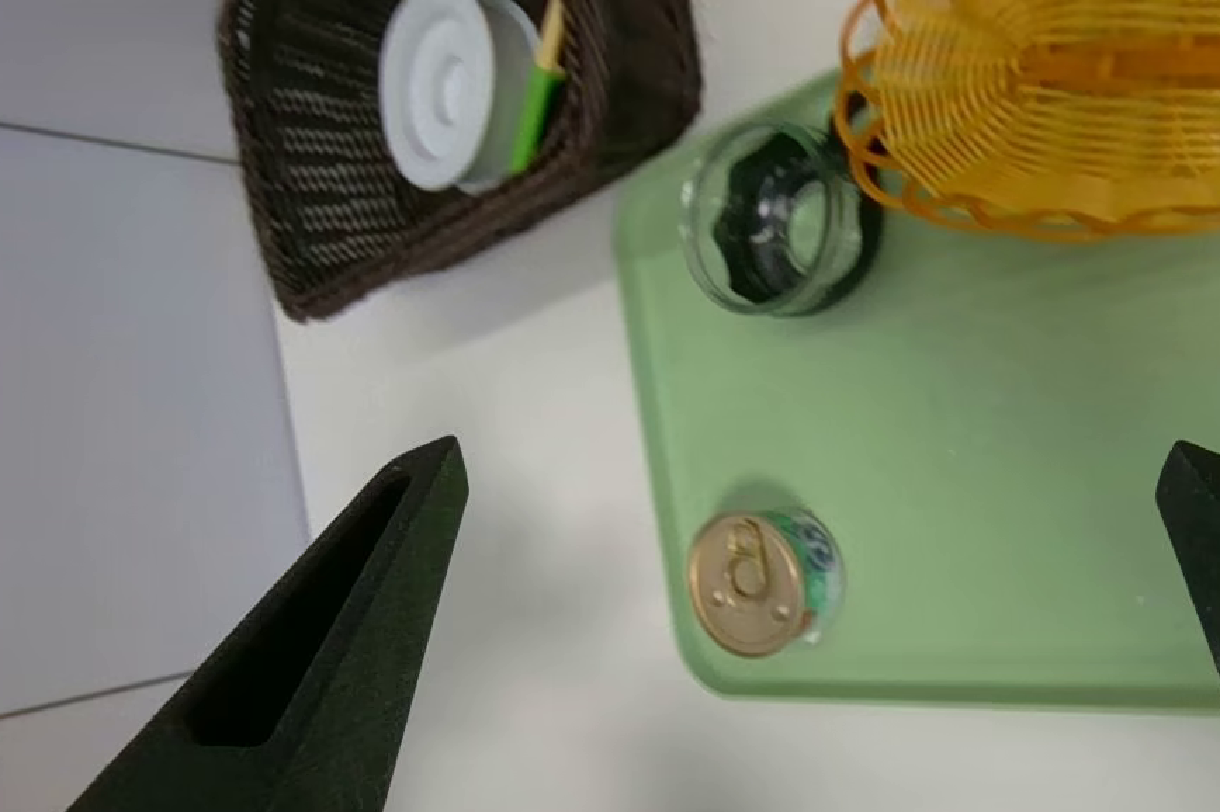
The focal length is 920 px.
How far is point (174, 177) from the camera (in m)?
0.712
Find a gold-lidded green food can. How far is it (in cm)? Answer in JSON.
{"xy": [762, 564], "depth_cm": 39.8}
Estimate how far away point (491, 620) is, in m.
0.603
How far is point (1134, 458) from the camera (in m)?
0.324
